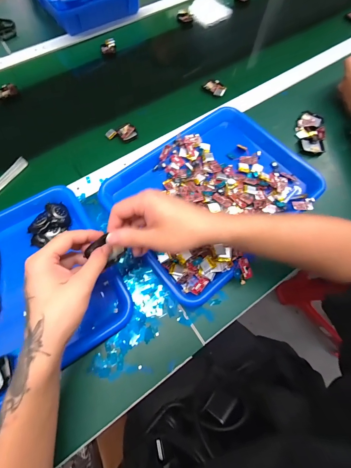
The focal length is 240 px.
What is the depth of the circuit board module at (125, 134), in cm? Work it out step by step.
Edges: (118, 137), (136, 128)
True size: about 4.0 cm
Size in the image = sqrt((136 - 118)^2 + (137 - 128)^2) = 20 px
Depth = focal length * true size / size in the image = 240 * 4.0 / 20 = 48.0 cm
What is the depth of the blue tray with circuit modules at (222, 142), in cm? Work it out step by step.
Edges: (152, 270), (287, 148)
True size: about 31.5 cm
Size in the image = sqrt((287 - 152)^2 + (270 - 148)^2) = 182 px
Depth = focal length * true size / size in the image = 240 * 31.5 / 182 = 41.5 cm
